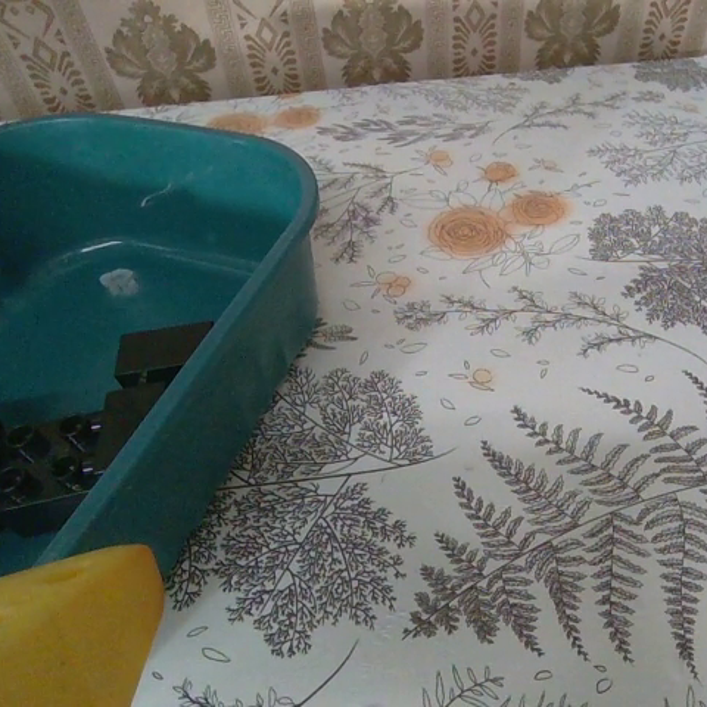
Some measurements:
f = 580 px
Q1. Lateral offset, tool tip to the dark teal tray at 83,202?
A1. Something like 16.3 cm to the left.

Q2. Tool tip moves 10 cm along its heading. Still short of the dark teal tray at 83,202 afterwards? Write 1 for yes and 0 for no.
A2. 1

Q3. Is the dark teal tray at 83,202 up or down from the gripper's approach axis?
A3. Move up.

